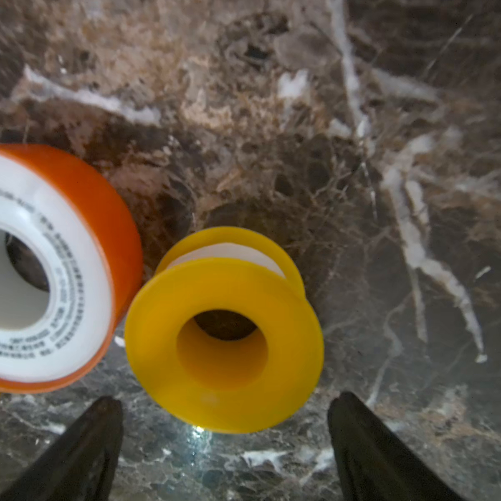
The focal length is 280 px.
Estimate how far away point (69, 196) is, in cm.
7.2
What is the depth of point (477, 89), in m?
0.080
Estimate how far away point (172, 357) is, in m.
0.085
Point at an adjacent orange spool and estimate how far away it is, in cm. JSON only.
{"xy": [77, 260], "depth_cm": 7.7}
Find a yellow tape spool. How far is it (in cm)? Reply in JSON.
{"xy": [222, 395], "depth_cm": 8.8}
